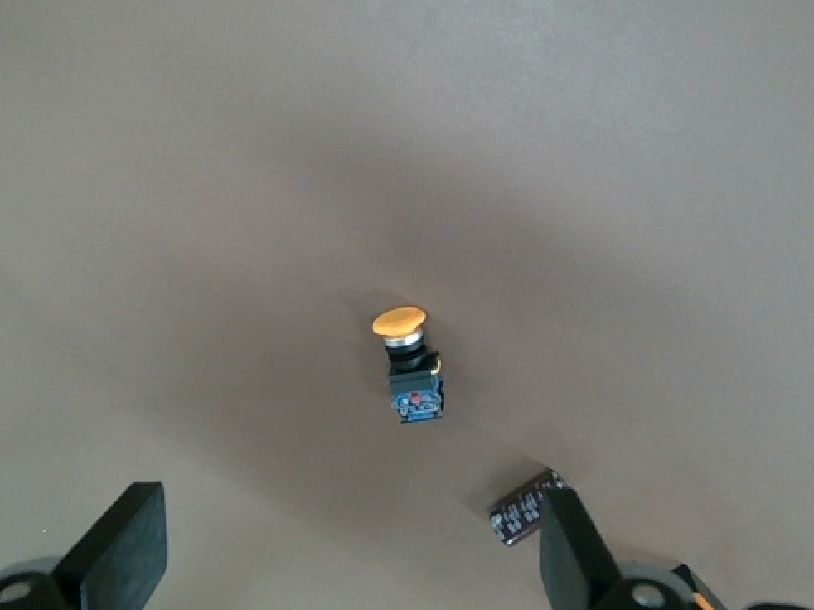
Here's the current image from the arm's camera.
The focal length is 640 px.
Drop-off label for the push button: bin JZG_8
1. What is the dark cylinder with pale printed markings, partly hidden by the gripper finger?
An electrolytic capacitor
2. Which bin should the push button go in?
The push button should go in bin JZG_8.
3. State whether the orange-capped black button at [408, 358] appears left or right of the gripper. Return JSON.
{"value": "right"}
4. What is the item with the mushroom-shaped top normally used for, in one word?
Switching
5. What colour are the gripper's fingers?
The gripper's fingers are black.
